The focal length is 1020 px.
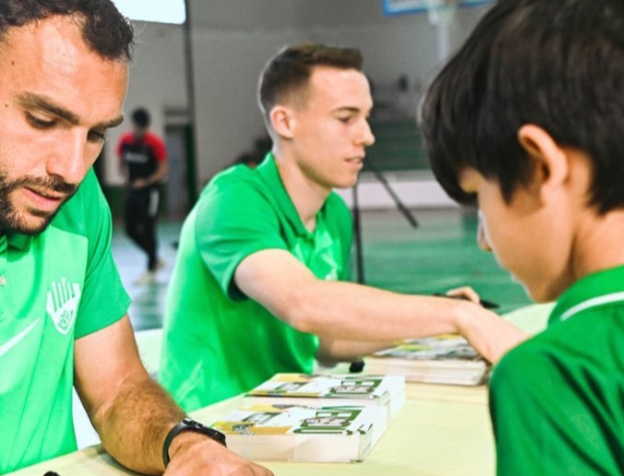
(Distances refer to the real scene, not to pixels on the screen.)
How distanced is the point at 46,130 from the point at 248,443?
0.58m

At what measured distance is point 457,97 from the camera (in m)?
0.79

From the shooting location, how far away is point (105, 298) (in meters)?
1.80

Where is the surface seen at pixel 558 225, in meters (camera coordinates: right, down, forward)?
(0.19, -0.01, 0.79)

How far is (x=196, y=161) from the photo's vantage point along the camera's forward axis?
19.0 metres

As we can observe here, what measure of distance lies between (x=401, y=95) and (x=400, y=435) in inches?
738

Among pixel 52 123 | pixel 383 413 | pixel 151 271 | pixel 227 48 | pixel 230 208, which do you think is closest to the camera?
pixel 52 123

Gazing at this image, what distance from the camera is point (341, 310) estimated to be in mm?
2168

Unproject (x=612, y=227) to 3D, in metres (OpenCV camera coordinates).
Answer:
(0.22, -0.01, 0.78)

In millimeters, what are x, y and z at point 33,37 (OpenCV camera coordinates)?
(-393, -283, 1441)

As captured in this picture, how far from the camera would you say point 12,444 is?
5.17 feet

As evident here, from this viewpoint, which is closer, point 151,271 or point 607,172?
point 607,172

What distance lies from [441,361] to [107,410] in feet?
2.66

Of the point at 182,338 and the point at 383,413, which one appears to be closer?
the point at 383,413

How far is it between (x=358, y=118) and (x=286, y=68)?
25 centimetres

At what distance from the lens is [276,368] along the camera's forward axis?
8.74 ft

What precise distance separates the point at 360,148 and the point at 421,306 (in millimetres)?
843

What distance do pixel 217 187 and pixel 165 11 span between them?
16251mm

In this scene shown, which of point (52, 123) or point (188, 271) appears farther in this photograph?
point (188, 271)

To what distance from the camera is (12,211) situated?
1497 mm

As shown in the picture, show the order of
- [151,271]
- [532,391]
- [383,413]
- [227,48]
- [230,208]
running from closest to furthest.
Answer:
1. [532,391]
2. [383,413]
3. [230,208]
4. [151,271]
5. [227,48]

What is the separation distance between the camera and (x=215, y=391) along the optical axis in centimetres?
256

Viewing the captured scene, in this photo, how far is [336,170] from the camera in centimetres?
275
